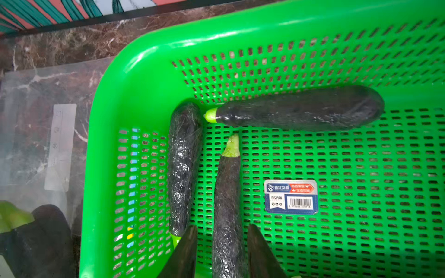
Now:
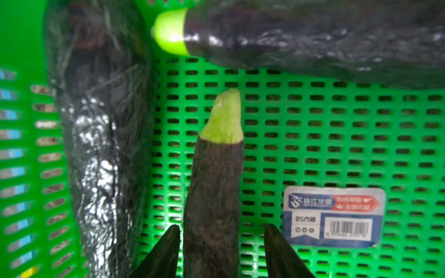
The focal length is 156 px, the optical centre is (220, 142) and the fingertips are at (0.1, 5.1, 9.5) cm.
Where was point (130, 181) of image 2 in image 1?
[192, 173]
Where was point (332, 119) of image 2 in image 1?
[283, 145]
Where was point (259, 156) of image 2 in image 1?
[250, 165]
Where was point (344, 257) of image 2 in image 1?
[301, 220]
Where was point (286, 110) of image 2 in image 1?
[261, 142]
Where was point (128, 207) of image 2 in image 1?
[190, 186]
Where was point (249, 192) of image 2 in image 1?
[246, 184]
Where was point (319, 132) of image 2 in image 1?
[278, 152]
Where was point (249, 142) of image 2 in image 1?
[245, 158]
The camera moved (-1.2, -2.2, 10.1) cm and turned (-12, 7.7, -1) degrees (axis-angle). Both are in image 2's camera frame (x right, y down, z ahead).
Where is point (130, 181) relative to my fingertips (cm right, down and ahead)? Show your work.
In image 1: (192, 173)
Lens distortion: small
Corrected for the turn = (192, 173) rotated by (12, -7.7, 1) degrees = (170, 140)
Shift in y = 140 - 181 = -41 px
Pixels from centre = 140 - 142 = -2 px
Depth = (focal length * move down - pixels from centre * move ahead) / shift = (156 * (-2.2) - (-2) * 10.1) / (-41) = (-343.2 - (-20.2)) / (-41) = -323 / (-41) = 7.9 cm
Right of the camera: about -4.5 cm
Down from the camera: about 1.8 cm
From the fingertips = (right, down, depth) - fingertips = (-4.5, 1.8, 7.9) - (0.1, 5.1, 9.5) = (-4.6, -3.3, -1.6) cm
Would closing now pinch that exact spot? no
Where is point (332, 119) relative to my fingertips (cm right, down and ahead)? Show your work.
In image 1: (283, 145)
Lens distortion: small
Corrected for the turn = (283, 145) rotated by (12, -7.7, 1) degrees = (261, 113)
Shift in x = 261 - 332 = -71 px
Pixels from centre = 261 - 220 = 41 px
Depth = (focal length * move right - pixels from centre * move ahead) / shift = (156 * (-1.2) - 41 * 10.1) / (-71) = (-187.2 - 414.1) / (-71) = -601.3 / (-71) = 8.5 cm
Right of the camera = (x - centre x) * depth / focal length = (332 - 220) * 8.5 / 156 = 6.1 cm
Down from the camera = (y - centre y) * depth / focal length = (119 - 142) * 8.5 / 156 = -1.3 cm
From the fingertips = (right, down, depth) - fingertips = (6.1, -1.3, 8.5) - (0.1, 5.1, 9.5) = (6.0, -6.4, -1.0) cm
Would closing now pinch that exact spot? no
